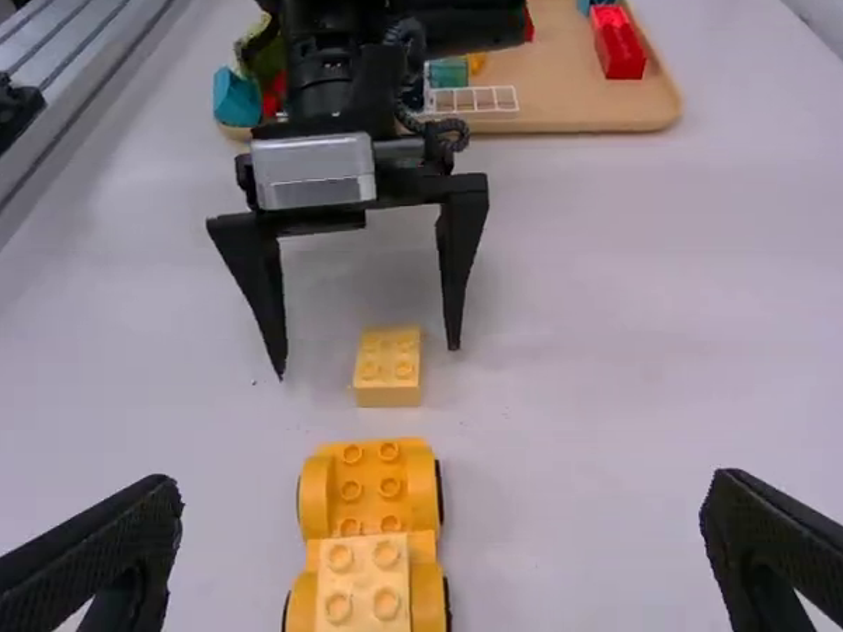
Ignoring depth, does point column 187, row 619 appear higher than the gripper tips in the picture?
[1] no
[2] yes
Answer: [1] no
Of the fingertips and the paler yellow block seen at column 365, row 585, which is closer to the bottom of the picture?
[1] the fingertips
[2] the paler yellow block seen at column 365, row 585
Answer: [2] the paler yellow block seen at column 365, row 585
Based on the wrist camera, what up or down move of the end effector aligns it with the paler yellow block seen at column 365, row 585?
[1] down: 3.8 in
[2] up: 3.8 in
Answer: [1] down: 3.8 in
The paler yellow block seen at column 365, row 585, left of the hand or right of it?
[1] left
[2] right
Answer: [1] left
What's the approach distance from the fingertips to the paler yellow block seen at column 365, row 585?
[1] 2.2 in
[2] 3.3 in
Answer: [1] 2.2 in
